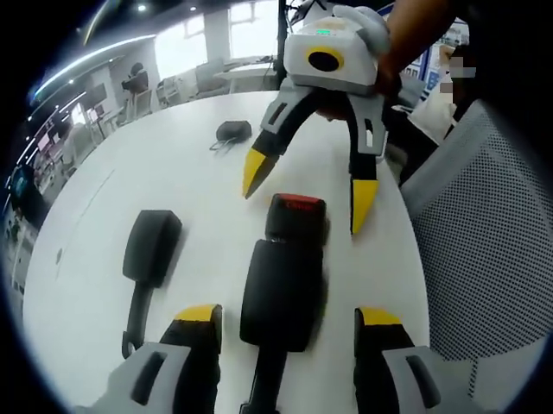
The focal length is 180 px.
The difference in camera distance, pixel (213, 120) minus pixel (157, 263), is 0.227 m.
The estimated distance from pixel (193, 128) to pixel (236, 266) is 0.360 m.
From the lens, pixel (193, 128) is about 0.342 m away.
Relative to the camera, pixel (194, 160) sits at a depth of 0.253 m.
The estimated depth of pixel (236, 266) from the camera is 0.151 m.
